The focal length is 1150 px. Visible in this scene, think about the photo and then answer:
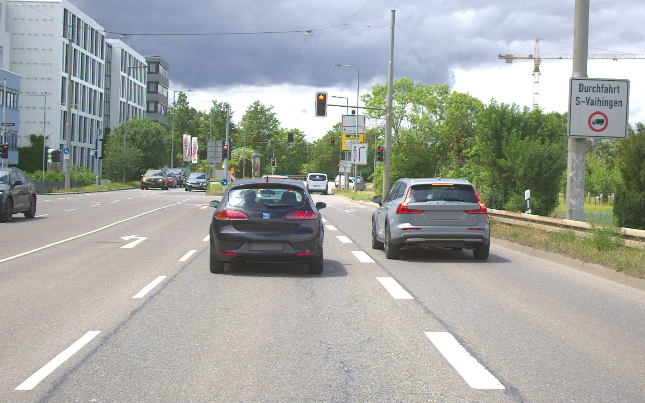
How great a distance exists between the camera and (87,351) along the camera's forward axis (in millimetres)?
9888

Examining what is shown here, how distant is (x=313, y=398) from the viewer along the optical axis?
8.02 meters

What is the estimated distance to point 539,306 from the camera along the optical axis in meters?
13.7

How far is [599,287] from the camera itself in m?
16.2

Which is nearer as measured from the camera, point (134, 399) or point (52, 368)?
point (134, 399)

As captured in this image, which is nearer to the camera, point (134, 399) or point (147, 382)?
point (134, 399)

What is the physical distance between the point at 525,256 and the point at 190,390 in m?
15.1

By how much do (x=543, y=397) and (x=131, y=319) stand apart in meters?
5.30

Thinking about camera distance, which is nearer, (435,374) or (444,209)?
(435,374)

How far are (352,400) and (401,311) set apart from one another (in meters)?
5.12

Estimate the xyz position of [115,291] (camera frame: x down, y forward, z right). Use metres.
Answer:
(1.21, 14.84, -2.64)

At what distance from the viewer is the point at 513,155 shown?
103ft

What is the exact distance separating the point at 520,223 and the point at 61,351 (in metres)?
20.0

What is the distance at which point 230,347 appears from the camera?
403 inches

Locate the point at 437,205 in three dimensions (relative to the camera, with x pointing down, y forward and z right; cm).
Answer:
(14, 1970, 200)

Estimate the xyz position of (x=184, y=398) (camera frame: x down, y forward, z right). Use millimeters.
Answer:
(1359, 7821, -920)

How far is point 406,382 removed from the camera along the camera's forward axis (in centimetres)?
867

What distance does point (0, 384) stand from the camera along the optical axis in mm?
8337

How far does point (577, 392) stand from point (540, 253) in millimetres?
14006

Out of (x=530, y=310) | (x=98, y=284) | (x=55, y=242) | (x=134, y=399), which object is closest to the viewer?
(x=134, y=399)

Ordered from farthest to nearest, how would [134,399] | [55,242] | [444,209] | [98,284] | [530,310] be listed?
[55,242] → [444,209] → [98,284] → [530,310] → [134,399]

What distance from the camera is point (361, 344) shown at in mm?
10512

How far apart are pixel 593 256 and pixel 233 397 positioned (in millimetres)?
12170
